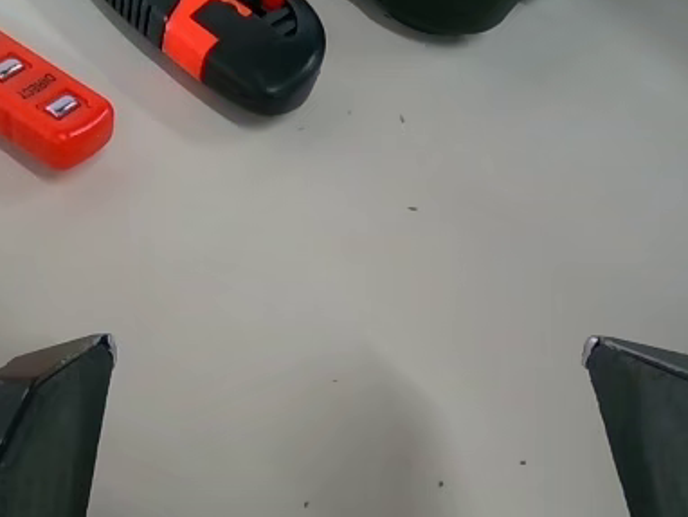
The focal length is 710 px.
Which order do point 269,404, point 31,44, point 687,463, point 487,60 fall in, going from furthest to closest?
point 487,60 > point 31,44 > point 269,404 > point 687,463

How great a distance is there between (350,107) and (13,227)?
82mm

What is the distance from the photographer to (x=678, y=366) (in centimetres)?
8.4

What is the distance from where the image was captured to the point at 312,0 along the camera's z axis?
0.193 metres

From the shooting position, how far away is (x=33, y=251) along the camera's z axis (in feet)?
0.397

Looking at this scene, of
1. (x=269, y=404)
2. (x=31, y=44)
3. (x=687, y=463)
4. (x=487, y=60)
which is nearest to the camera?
(x=687, y=463)

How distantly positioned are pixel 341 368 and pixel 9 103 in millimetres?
79

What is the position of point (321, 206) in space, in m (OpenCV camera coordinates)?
(-0.005, -0.011, 0.150)

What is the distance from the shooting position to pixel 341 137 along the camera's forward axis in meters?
0.164

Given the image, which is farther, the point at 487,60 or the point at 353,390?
the point at 487,60

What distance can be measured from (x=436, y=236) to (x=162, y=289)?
62 millimetres

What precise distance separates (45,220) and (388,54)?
0.099m

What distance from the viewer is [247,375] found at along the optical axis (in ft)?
0.401

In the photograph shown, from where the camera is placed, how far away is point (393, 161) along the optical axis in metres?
0.166

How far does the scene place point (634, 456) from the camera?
89 millimetres

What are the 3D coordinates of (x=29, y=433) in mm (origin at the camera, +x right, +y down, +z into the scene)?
(-31, 17, 67)

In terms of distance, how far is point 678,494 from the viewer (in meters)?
0.080

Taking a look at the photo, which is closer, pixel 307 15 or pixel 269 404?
pixel 269 404

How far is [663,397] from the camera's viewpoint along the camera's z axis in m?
0.084

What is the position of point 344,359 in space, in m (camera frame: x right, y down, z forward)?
(0.000, 0.019, 0.132)

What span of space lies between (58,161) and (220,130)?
1.43 inches

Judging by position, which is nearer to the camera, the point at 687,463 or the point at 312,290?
the point at 687,463
